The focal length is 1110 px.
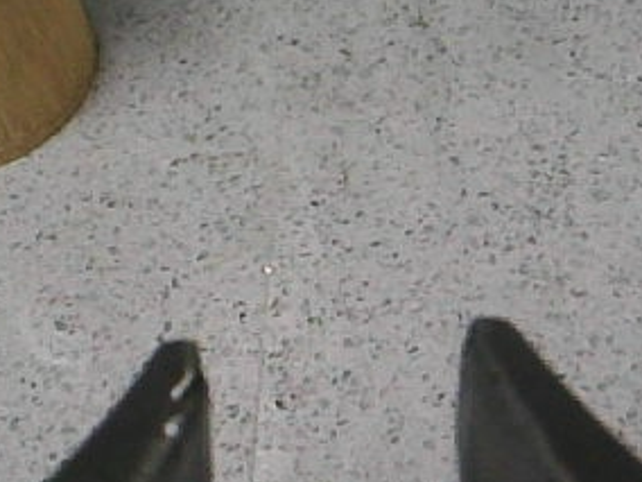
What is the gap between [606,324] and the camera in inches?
11.55

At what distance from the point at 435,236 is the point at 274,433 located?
7.0 cm

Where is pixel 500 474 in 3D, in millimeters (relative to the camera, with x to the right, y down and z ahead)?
(15, 19, 95)

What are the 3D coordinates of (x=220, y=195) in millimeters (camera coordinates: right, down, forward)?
(-29, -13, 325)

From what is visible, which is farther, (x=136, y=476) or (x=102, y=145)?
(x=102, y=145)

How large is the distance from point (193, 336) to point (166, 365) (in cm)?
19.7

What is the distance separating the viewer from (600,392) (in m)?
0.284

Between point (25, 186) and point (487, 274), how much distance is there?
13.8 centimetres

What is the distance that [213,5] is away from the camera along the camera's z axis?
0.365 meters

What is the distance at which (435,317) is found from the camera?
29.9cm

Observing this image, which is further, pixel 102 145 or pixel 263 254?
pixel 102 145

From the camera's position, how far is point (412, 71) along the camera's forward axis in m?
0.342

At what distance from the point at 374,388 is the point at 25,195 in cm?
12.0

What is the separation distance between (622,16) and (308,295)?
0.447 ft

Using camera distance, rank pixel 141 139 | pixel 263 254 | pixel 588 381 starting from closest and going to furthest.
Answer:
pixel 588 381
pixel 263 254
pixel 141 139

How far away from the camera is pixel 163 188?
32.8cm

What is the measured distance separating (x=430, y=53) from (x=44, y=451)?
16.2cm

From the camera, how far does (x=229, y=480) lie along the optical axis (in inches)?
11.08

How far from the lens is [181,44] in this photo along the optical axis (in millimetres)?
357

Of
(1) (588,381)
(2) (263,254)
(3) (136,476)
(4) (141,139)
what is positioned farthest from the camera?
(4) (141,139)

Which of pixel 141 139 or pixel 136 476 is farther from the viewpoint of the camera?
pixel 141 139

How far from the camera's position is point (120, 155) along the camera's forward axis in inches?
13.21

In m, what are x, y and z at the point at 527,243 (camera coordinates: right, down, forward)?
(0.057, 0.000, 0.308)
